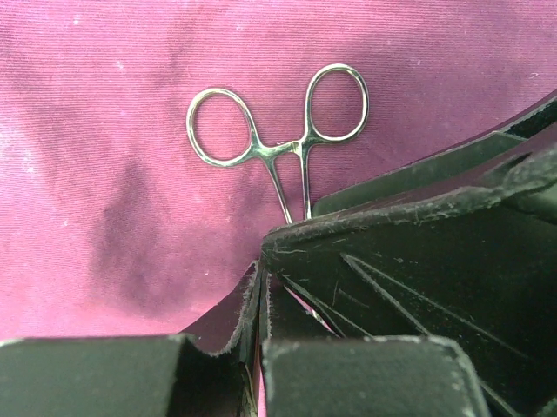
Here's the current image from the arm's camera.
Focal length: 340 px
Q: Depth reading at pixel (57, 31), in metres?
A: Its depth is about 0.104 m.
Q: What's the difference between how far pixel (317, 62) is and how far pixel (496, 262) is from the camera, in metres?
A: 0.052 m farther.
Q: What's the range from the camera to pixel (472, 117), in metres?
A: Estimated at 0.133 m.
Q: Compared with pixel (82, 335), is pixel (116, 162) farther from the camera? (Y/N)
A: N.
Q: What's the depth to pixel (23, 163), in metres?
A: The depth is 0.117 m.
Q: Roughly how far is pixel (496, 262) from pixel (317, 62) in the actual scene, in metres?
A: 0.086 m or so.
